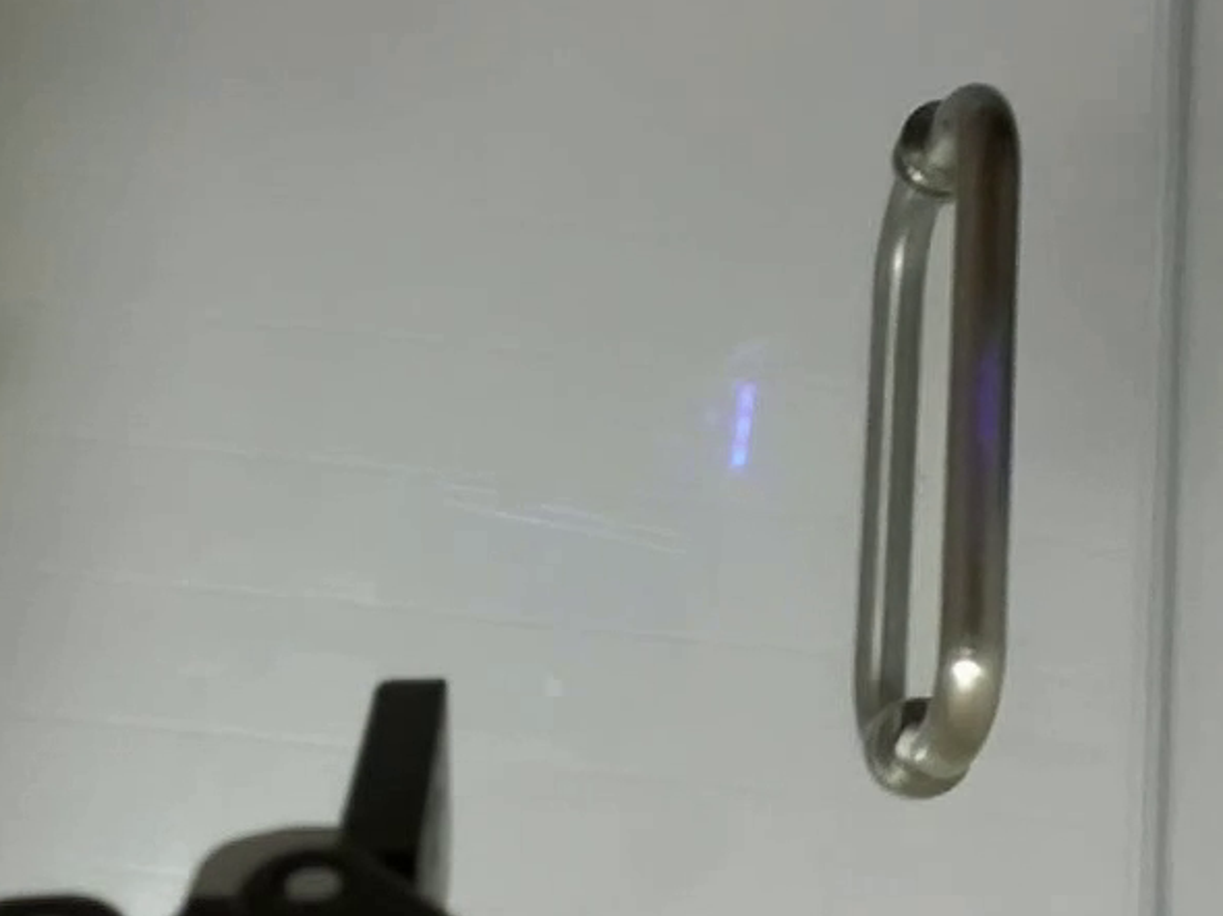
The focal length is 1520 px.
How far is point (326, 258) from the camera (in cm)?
116.3
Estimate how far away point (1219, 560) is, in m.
1.162
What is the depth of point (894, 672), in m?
0.534
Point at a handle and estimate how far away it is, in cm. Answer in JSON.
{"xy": [983, 421], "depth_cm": 44.2}
